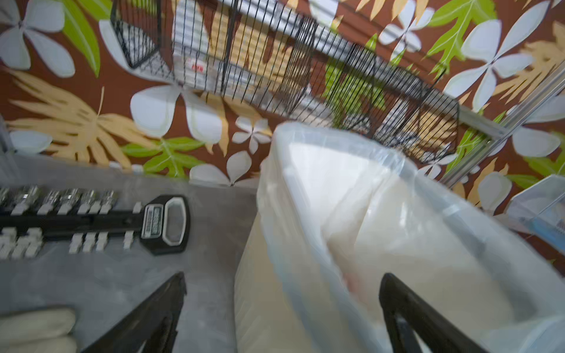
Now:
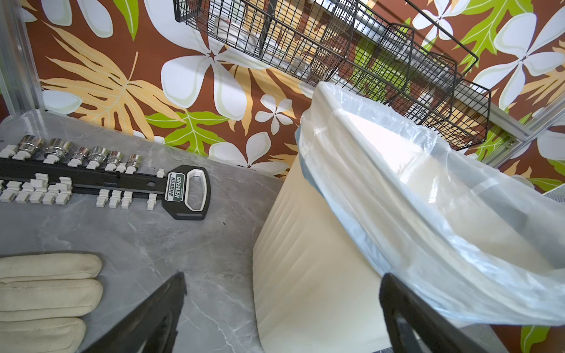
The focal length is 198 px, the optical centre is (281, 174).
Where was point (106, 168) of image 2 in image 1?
[79, 210]
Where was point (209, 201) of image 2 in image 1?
[189, 231]
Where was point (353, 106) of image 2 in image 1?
[317, 141]
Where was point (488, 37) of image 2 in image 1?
[455, 45]
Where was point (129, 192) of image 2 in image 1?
[104, 233]
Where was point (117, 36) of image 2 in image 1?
[80, 74]
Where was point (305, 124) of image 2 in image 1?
[263, 175]
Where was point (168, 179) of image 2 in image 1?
[145, 213]
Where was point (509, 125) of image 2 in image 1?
[484, 125]
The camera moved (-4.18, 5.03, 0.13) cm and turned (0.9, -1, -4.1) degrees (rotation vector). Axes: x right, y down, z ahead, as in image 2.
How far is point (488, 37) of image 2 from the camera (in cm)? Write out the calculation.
In image 1: (455, 45)
Lens distortion: small, but non-square pixels can throw off triangulation
Estimated depth ≈ 42.9 cm
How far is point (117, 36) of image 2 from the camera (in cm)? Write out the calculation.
In image 1: (80, 74)
Lens distortion: small, but non-square pixels can throw off triangulation
Estimated depth ≈ 36.9 cm
